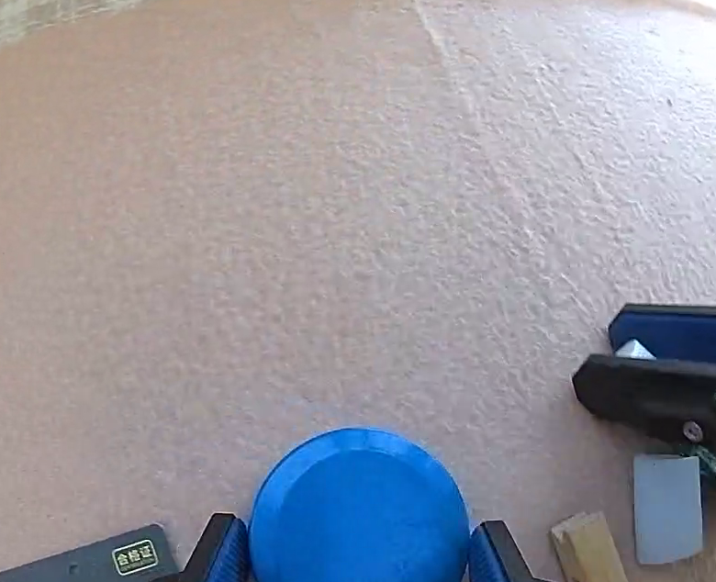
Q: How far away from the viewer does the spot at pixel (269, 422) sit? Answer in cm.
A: 13.2 centimeters from the camera.
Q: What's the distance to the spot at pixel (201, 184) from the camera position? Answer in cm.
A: Looks like 15.6 centimeters.
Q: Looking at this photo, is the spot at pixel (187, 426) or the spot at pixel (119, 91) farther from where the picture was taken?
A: It's the spot at pixel (119, 91).
